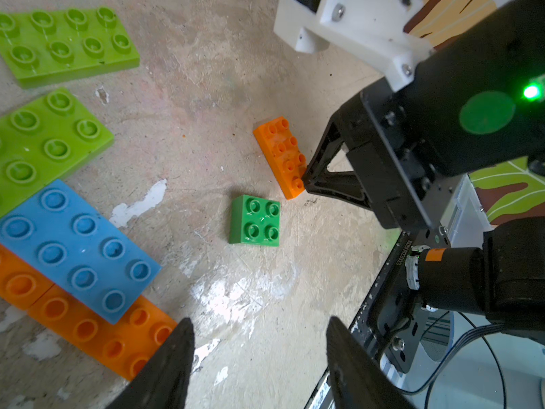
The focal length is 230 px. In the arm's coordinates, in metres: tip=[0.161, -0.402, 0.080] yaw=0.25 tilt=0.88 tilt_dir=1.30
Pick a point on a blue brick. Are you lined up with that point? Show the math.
Blue brick: pixel (73, 247)
Going straight down, the gripper lands at: (207, 307)
Gap right in the picture ≈ -0.074 m
Gap up in the picture ≈ 0.032 m
Picture right, in the arm's axes = (cos(yaw), sin(yaw)) = (cos(0.25), sin(0.25)) = (0.969, 0.247)
Picture up, in the arm's axes = (-sin(yaw), cos(yaw)) = (-0.247, 0.969)
Move = gap right × picture right + gap up × picture up = -0.074 × (0.969, 0.247) + 0.032 × (-0.247, 0.969) = (-0.080, 0.013) m
Goal = tip + move = (0.161, -0.402) + (-0.080, 0.013) = (0.081, -0.389) m
Distance to move = √((-0.080)² + 0.013²) = 0.081 m
Lined up (within 0.02 m)? 0.081 ≥ 0.02, so no
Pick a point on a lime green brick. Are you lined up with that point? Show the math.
Lime green brick: pixel (16, 152)
Going straight down, the gripper lands at: (207, 307)
Gap right in the picture ≈ -0.101 m
Gap up in the picture ≈ 0.071 m
Picture right, in the arm's axes = (cos(yaw), sin(yaw)) = (cos(0.25), sin(0.25)) = (0.969, 0.247)
Picture up, in the arm's axes = (-sin(yaw), cos(yaw)) = (-0.247, 0.969)
Move = gap right × picture right + gap up × picture up = -0.101 × (0.969, 0.247) + 0.071 × (-0.247, 0.969) = (-0.115, 0.044) m
Goal = tip + move = (0.161, -0.402) + (-0.115, 0.044) = (0.046, -0.358) m
Distance to move = √((-0.115)² + 0.044²) = 0.123 m
Lined up (within 0.02 m)? 0.123 ≥ 0.02, so no
